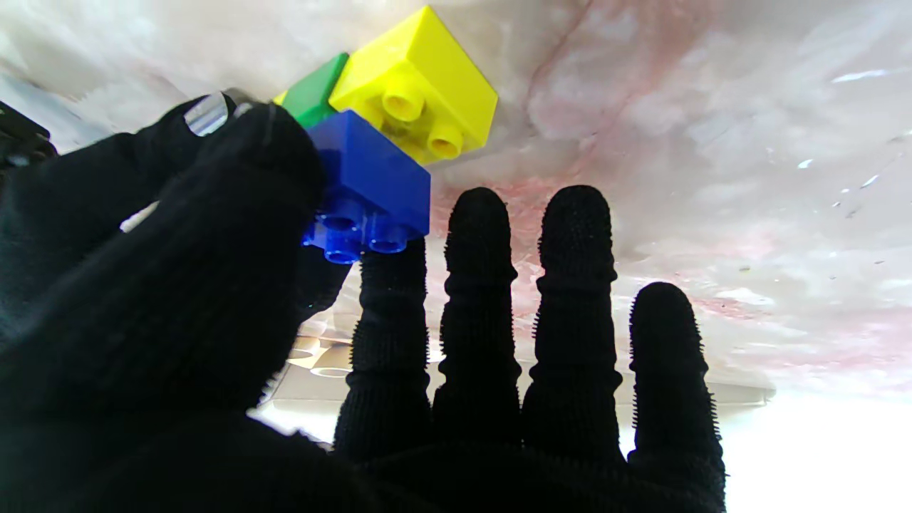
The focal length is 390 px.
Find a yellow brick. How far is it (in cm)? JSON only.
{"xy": [413, 84], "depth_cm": 9.2}
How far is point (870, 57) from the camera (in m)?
0.083
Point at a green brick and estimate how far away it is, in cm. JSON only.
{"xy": [305, 102], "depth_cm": 11.4}
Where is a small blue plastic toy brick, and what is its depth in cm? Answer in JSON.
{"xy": [375, 209], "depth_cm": 10.0}
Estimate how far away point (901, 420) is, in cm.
32.0
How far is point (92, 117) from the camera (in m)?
0.173
